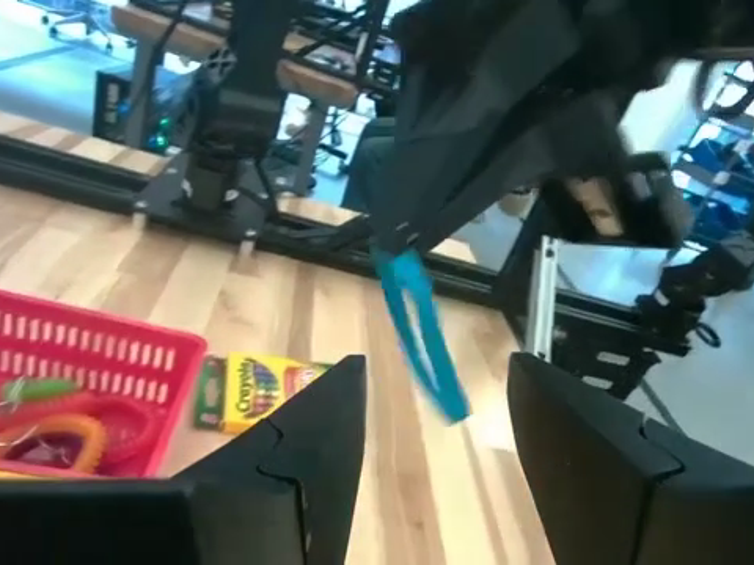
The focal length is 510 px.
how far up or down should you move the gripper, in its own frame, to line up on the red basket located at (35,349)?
3.2 inches down
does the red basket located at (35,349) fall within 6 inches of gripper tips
no
